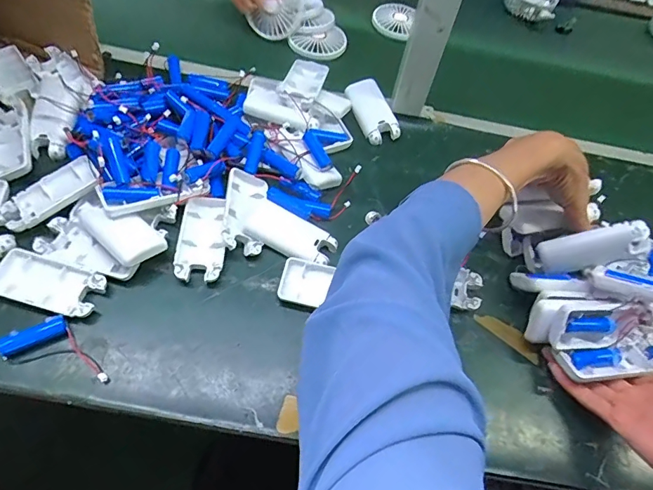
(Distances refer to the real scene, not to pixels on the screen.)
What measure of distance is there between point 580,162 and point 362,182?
0.722 ft

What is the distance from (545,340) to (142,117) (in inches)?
18.17

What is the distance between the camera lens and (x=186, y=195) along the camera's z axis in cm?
44.8

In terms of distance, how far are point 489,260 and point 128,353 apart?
368mm

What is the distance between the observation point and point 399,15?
0.708 m

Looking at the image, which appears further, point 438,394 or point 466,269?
point 466,269

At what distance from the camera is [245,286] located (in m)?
0.437

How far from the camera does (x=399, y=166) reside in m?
0.542

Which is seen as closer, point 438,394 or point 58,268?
point 438,394

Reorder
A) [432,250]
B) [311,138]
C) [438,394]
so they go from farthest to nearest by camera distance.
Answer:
[311,138] → [432,250] → [438,394]

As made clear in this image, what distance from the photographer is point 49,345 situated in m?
0.376

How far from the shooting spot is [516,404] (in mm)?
406

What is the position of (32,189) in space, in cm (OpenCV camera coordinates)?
(-29.0, -5.5, 44.0)

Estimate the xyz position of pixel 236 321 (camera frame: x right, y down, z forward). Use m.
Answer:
(-0.084, 0.072, 0.419)

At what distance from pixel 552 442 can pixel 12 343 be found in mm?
464

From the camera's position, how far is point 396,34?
66.8cm

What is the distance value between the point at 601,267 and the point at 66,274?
1.652 ft

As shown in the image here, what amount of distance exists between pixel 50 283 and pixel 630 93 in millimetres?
809

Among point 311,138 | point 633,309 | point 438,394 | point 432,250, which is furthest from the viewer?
point 311,138

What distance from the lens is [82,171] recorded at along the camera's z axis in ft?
1.499

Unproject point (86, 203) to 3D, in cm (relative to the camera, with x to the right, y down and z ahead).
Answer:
(-23.3, -4.0, 43.2)

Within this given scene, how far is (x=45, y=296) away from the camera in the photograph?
1.283 feet

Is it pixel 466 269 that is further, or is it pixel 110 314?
pixel 466 269
